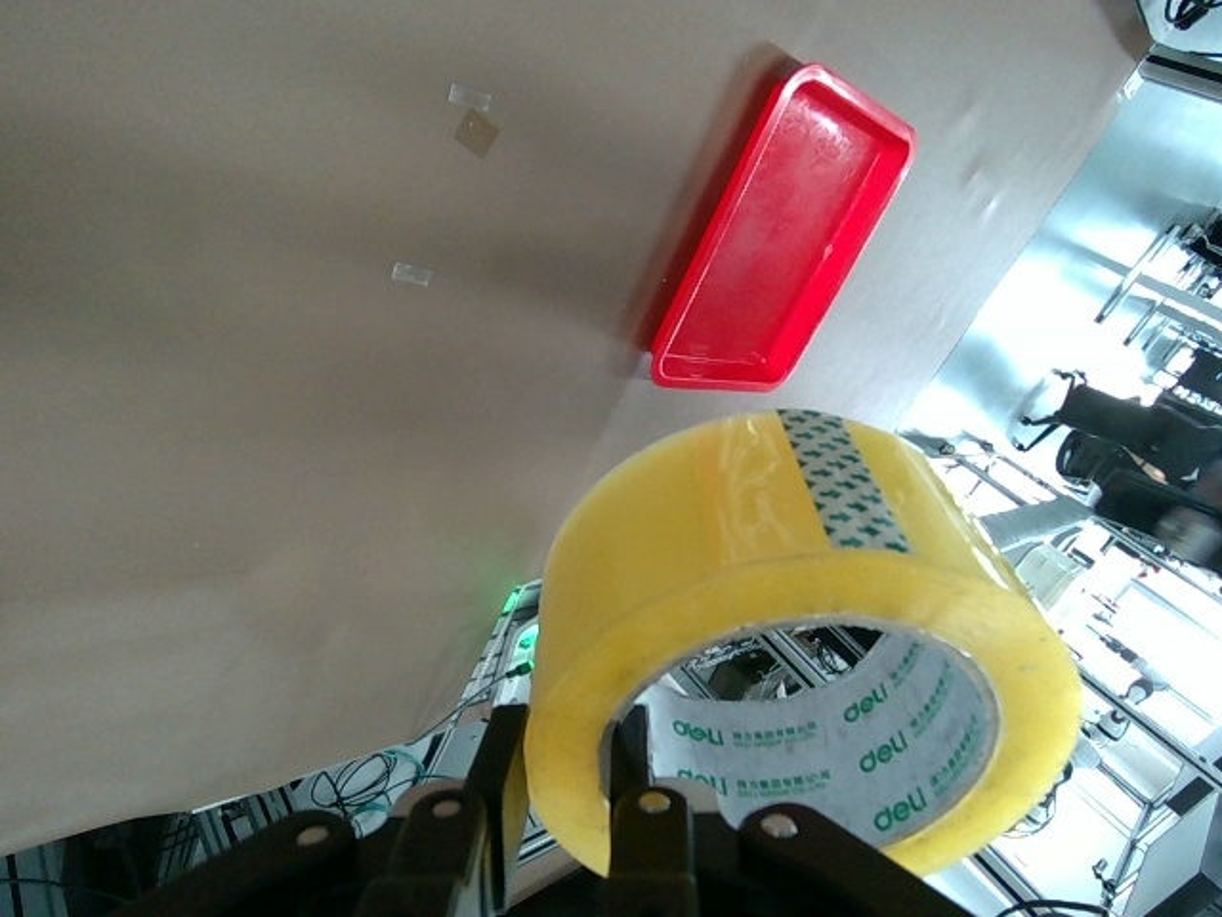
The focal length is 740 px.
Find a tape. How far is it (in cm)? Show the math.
Pixel: (749, 524)
Edge pixels: (538, 643), (1058, 640)
Size in pixels = √((1058 − 538)² + (643 − 640)²) = 520 px
Physical size ≈ 9.2 cm
Depth = focal length × physical size ÷ size in pixels = 740 × 9.2 ÷ 520 = 13.1 cm
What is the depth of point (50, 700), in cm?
59.4
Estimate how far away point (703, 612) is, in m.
0.12
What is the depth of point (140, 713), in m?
0.66
